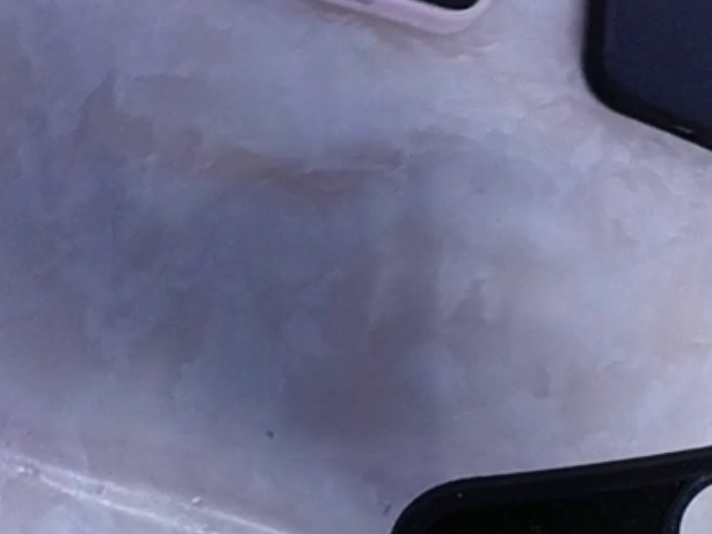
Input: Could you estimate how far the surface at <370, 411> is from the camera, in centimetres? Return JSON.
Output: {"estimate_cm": 16.1}
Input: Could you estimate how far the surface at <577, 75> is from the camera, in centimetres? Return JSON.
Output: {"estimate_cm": 18.3}
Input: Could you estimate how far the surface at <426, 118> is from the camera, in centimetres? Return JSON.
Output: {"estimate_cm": 16.9}
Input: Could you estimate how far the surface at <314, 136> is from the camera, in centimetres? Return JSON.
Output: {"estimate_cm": 16.1}
